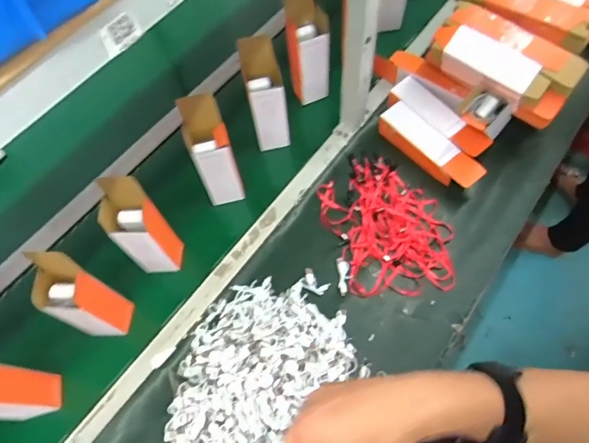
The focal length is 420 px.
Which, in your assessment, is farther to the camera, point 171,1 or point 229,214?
point 229,214

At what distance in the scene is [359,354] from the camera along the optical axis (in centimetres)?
73.0

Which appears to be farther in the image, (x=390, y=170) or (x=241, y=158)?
(x=241, y=158)

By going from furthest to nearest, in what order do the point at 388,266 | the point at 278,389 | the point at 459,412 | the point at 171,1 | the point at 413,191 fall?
the point at 413,191, the point at 388,266, the point at 278,389, the point at 171,1, the point at 459,412

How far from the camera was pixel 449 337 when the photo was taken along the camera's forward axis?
741 mm

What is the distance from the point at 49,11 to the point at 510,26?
0.794m

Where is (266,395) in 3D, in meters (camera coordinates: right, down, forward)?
(-0.044, 0.285, 0.678)

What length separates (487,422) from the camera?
1.052ft

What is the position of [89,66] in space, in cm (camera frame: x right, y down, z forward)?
(-18.2, -13.8, 39.9)

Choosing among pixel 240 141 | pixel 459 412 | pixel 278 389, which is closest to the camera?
pixel 459 412

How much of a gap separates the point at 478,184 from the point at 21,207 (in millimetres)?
1074

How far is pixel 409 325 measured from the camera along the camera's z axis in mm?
755

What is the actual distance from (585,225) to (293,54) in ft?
4.389

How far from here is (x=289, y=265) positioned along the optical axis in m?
0.860

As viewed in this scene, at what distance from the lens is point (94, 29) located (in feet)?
1.244

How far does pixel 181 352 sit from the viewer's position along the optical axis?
76.3cm

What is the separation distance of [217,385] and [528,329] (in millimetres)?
1238

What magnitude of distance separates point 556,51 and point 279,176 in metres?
0.623

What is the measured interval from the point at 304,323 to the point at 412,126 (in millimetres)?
472

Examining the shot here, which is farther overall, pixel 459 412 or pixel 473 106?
pixel 473 106

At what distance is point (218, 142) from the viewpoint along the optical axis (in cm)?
77.4

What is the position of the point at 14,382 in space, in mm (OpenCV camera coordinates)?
(-419, 242, 654)

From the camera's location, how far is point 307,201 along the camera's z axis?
875mm
